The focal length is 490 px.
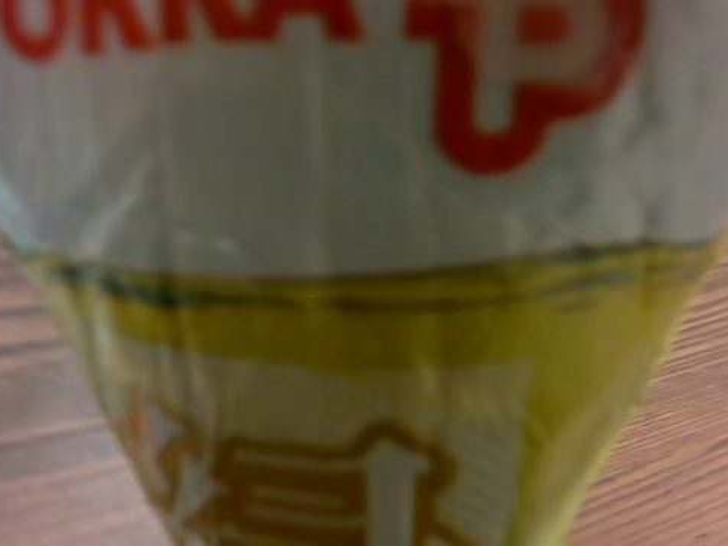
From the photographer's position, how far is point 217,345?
129 millimetres

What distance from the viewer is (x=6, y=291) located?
112mm

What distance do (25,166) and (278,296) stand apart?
0.063 meters

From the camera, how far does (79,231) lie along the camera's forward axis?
0.112 m

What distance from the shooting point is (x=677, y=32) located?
12.9 centimetres

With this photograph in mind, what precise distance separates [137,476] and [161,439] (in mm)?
19

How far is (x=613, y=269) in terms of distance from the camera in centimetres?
16.4

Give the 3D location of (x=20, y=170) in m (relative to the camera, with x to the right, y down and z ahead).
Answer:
(-0.073, -0.022, 0.103)

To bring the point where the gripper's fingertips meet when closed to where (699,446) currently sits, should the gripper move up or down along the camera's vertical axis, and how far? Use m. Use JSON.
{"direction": "down", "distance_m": 0.044}

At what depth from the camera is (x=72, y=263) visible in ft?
0.375

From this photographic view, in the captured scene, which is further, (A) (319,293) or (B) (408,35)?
(A) (319,293)

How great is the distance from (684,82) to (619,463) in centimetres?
15.3

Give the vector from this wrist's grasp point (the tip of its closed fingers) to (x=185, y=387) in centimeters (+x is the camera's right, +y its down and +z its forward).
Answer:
(-4.7, -0.4, 3.6)

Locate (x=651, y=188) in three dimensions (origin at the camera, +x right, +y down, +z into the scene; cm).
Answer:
(8.9, -2.6, 15.1)

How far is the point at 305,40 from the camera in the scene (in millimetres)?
107

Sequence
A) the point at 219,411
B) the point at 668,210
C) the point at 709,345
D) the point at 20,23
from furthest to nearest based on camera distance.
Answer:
the point at 709,345 > the point at 668,210 > the point at 219,411 > the point at 20,23

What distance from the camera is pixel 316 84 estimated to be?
0.367 ft

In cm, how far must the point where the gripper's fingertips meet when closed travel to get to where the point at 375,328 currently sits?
4.6

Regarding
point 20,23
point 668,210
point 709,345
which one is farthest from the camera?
point 709,345

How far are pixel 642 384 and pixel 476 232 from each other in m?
0.105

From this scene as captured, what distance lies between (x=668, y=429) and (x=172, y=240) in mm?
210

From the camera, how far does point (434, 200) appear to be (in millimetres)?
132

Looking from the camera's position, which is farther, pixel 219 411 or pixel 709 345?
pixel 709 345

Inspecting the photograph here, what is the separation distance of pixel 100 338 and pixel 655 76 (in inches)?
6.42

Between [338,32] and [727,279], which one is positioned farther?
[727,279]

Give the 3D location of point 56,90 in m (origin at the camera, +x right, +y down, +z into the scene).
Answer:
(-0.063, -0.038, 0.100)

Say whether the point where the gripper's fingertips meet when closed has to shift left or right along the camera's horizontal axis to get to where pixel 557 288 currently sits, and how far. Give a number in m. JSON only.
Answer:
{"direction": "right", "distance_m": 0.063}
